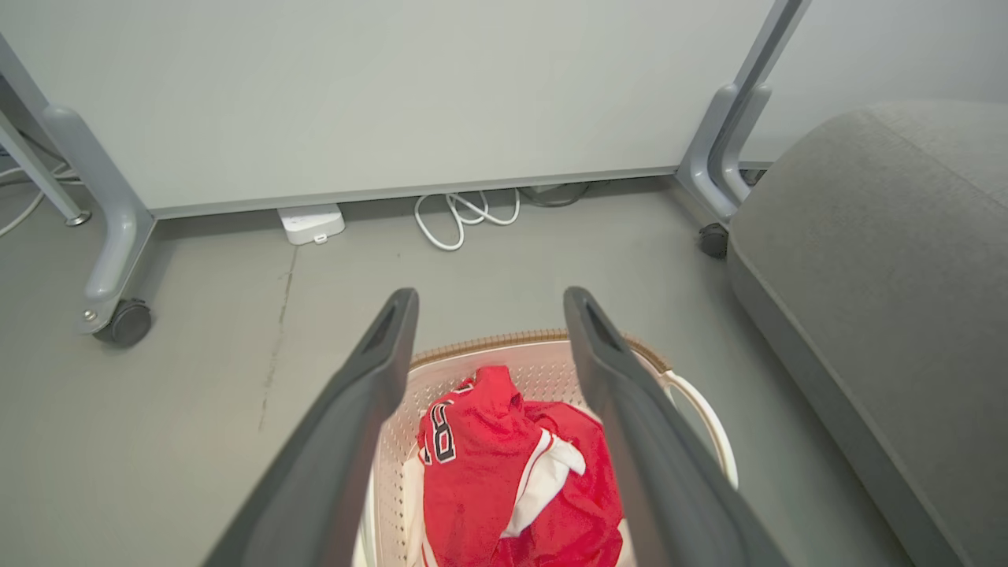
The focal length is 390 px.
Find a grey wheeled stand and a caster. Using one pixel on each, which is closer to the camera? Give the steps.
Grey wheeled stand: at (709, 174), depth ≈ 77.0 cm
Caster: at (127, 327), depth ≈ 48.0 cm
Depths: 48.0 < 77.0
Closer to the camera: caster
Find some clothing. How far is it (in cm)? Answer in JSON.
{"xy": [523, 509], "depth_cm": 32.7}
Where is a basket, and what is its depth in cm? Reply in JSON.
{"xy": [533, 353], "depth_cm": 39.4}
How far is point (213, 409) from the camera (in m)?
0.455
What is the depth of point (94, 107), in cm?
43.4
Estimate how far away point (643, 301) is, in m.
0.628
